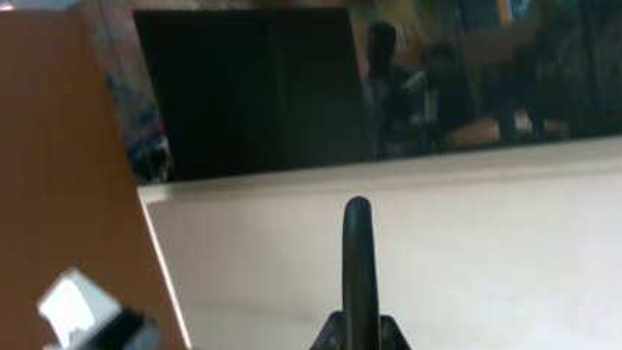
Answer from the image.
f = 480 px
Query: What's nearer the camera in this picture, the surface at (200, 347) or the surface at (22, 311)? Use a full sentence.
Result: Comparing the surface at (200, 347) and the surface at (22, 311), the smaller distance from the camera belongs to the surface at (22, 311).
Query: depth from camera for the surface at (137, 2)
Use cm. Use a full sentence.
Result: The distance between the camera and the surface at (137, 2) comes out to 112.1 cm.
Query: Depth estimate for the surface at (271, 315), please. Use cm. Use a full sentence.
Result: Relative to the camera, the surface at (271, 315) sits at a depth of 94.5 cm.
Query: Is the camera more than 120 cm away from the surface at (266, 36)? Return a boolean.
Result: false
